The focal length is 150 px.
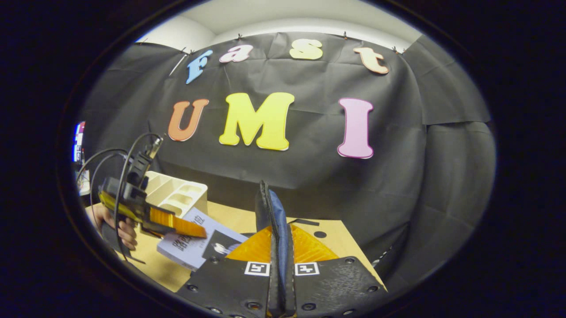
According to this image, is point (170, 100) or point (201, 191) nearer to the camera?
point (201, 191)

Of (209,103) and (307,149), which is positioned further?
(209,103)

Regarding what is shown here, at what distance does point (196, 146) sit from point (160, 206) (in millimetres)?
493

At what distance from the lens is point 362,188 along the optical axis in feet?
1.901

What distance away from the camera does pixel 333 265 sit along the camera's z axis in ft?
0.207

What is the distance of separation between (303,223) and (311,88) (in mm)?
744

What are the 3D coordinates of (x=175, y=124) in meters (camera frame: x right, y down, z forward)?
(-0.675, -0.356, 0.724)

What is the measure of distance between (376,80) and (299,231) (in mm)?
873

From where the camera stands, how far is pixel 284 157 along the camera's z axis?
63.1 cm

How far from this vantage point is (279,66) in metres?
0.600

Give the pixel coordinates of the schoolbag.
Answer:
[270,221]

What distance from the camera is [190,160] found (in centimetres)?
71.4

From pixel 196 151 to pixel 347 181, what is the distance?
0.793 meters

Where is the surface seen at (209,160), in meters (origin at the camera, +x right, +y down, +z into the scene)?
(-0.361, -0.069, 0.699)

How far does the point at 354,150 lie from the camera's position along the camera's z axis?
551 millimetres

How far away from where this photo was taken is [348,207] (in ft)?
2.039

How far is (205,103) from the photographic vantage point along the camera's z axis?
694 mm

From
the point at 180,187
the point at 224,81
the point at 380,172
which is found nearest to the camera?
the point at 180,187
